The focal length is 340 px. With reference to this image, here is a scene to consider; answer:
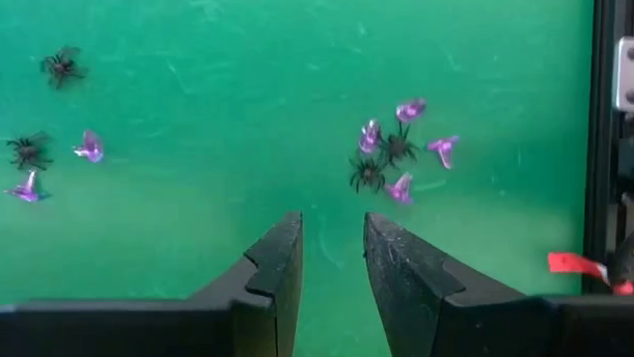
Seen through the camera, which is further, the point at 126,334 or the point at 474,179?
the point at 474,179

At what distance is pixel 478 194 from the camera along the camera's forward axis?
25.3 cm

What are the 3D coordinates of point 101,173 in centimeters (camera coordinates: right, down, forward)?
(-16.3, -0.4, 25.0)

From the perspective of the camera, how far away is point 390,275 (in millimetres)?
83

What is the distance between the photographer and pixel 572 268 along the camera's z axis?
24.5 centimetres

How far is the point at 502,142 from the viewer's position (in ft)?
0.832

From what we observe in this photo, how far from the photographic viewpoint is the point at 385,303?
0.287 feet

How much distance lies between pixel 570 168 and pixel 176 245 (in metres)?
0.299

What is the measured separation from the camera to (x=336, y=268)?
9.87 inches

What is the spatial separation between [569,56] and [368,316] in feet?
0.806

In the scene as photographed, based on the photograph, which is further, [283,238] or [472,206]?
[472,206]

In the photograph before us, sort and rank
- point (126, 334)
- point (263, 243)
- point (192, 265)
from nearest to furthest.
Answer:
point (126, 334), point (263, 243), point (192, 265)

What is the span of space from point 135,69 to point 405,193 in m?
0.225

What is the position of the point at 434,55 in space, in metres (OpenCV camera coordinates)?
(0.088, -0.093, 0.254)

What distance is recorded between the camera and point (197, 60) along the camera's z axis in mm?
252

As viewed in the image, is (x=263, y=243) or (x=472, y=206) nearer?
(x=263, y=243)

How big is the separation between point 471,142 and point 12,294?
0.363 meters

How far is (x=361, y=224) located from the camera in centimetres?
25.1

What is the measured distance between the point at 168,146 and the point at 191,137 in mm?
19

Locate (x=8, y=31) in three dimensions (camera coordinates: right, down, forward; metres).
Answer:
(-0.238, -0.113, 0.250)

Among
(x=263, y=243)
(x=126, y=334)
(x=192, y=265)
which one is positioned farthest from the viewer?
(x=192, y=265)

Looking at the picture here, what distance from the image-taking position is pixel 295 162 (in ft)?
0.827

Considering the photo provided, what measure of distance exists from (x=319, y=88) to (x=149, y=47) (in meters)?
0.133
